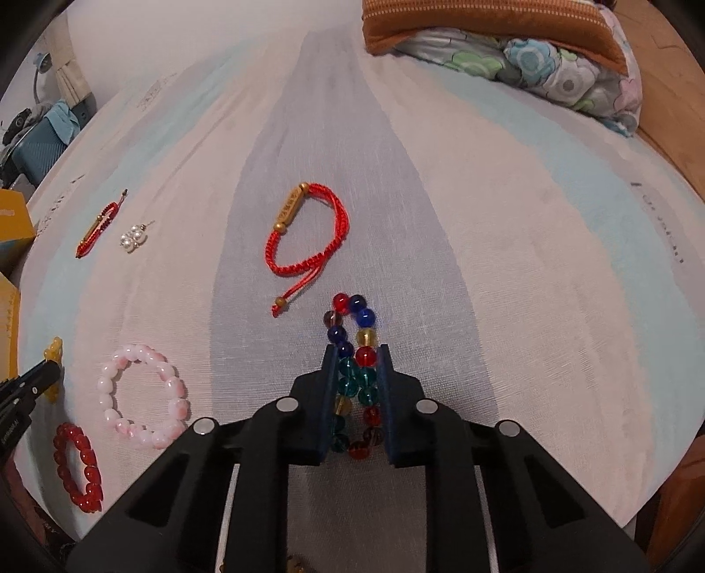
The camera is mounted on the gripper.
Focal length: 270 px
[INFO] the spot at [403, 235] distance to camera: 0.169 meters
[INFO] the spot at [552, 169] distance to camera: 0.217 meters
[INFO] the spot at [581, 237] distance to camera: 0.168 meters
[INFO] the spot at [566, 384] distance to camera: 0.116 meters
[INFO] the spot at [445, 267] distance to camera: 0.156 meters
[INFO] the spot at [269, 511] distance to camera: 0.037 meters
